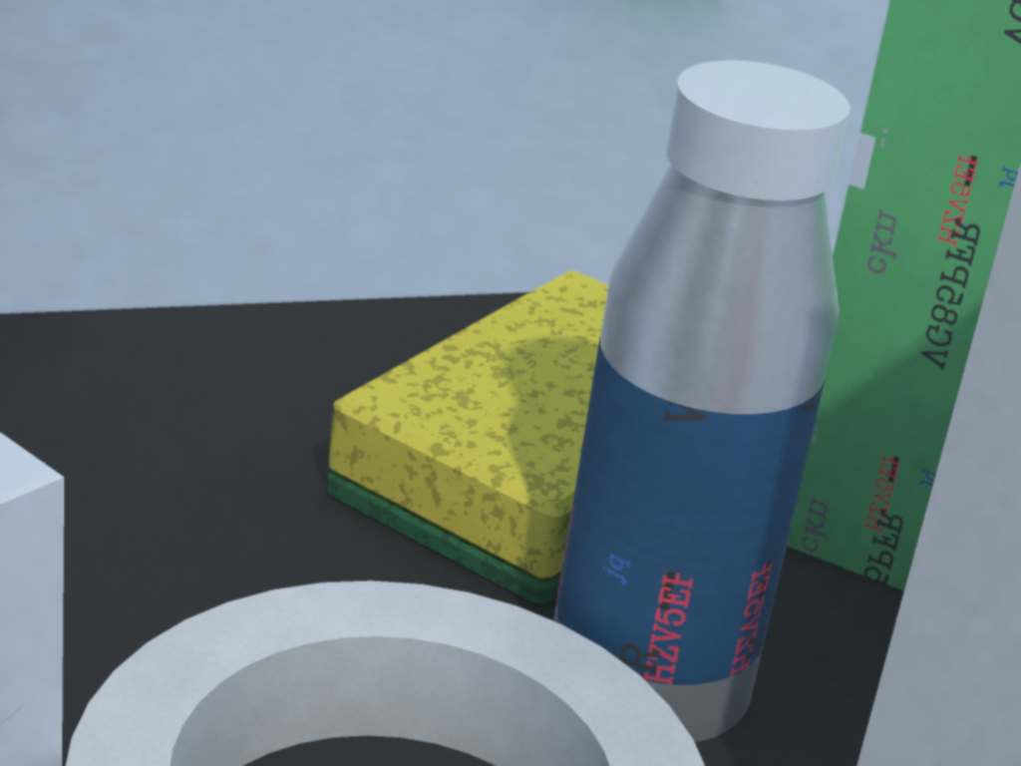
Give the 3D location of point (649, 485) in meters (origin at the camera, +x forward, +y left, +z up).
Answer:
(0.365, -0.025, -0.019)

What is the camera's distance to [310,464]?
46.3 centimetres

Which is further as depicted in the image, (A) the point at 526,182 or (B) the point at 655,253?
(A) the point at 526,182

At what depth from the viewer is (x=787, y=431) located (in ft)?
1.19

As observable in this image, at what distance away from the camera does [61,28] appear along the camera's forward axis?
2.44 meters

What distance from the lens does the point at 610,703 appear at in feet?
1.19

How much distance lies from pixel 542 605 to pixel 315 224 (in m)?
1.67

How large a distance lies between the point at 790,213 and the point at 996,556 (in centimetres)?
7.6

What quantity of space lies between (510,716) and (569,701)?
1.6 centimetres

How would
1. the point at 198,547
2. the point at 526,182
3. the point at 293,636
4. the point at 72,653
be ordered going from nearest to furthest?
1. the point at 293,636
2. the point at 72,653
3. the point at 198,547
4. the point at 526,182

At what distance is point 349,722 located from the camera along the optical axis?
1.254ft

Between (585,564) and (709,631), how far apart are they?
2.7 cm

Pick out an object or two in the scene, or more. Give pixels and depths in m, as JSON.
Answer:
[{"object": "bottle", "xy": [708, 390], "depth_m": 0.352}]

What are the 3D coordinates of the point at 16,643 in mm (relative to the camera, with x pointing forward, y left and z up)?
(315, 77, -41)

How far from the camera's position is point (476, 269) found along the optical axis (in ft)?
6.64

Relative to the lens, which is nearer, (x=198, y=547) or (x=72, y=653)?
(x=72, y=653)

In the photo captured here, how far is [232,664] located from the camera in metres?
0.36

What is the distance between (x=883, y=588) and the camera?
44.8 cm
